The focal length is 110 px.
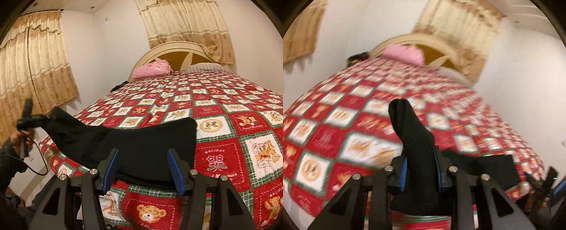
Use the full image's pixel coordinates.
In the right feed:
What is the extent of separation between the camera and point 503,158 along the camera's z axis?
0.28 metres

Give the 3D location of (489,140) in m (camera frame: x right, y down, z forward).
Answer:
(0.304, 0.086, 0.409)

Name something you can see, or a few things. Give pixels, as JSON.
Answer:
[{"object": "pants", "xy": [414, 134]}]

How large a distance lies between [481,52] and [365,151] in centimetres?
207.9

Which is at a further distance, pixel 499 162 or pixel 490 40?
pixel 490 40

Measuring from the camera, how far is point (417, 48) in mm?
1319

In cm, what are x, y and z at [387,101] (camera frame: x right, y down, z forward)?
(-12.3, -7.2, 38.6)

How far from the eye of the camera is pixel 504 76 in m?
1.58

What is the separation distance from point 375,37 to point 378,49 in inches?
8.25

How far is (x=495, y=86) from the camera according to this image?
68.94 inches

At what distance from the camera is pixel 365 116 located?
0.935ft

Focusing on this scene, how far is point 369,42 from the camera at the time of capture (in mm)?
1184

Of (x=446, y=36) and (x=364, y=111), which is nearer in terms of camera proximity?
(x=364, y=111)

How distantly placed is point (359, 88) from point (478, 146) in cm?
52.7

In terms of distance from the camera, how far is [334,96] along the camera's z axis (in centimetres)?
29.3

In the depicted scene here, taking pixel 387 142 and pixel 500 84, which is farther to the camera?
pixel 500 84

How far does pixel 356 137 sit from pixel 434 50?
1612mm

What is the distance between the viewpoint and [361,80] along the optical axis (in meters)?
0.45
